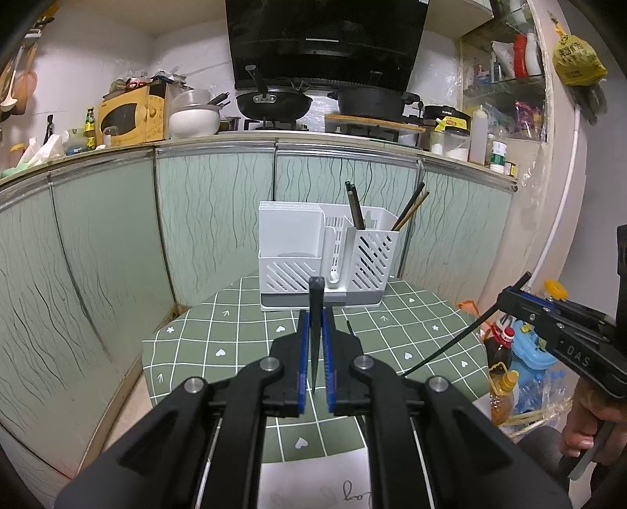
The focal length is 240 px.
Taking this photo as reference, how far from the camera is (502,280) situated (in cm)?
74.0

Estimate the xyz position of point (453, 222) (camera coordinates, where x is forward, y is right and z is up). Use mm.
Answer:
(726, 488, 128)

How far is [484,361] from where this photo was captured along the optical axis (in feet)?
1.08

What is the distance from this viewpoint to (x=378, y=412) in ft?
0.17

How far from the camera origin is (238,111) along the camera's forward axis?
1053mm

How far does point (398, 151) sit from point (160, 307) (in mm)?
1043

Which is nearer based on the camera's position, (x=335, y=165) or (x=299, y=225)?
(x=299, y=225)

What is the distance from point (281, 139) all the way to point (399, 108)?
534mm

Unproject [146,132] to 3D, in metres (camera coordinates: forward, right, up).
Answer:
(0.771, -0.741, 0.563)

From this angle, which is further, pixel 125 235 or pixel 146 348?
pixel 125 235

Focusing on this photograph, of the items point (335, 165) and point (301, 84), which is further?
point (301, 84)

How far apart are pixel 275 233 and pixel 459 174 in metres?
0.65

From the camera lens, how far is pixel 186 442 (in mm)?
41

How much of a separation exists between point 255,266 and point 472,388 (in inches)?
29.54

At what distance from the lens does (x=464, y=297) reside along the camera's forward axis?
867 millimetres

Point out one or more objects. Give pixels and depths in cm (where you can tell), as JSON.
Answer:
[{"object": "yellow microwave", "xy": [129, 116], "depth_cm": 70.2}, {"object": "green checked table", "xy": [235, 341], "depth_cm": 35.7}, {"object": "white slotted utensil holder", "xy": [290, 243], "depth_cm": 40.2}, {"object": "black chopstick", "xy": [316, 290]}]

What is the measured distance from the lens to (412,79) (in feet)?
3.17

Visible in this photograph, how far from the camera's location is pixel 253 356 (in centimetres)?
33.3
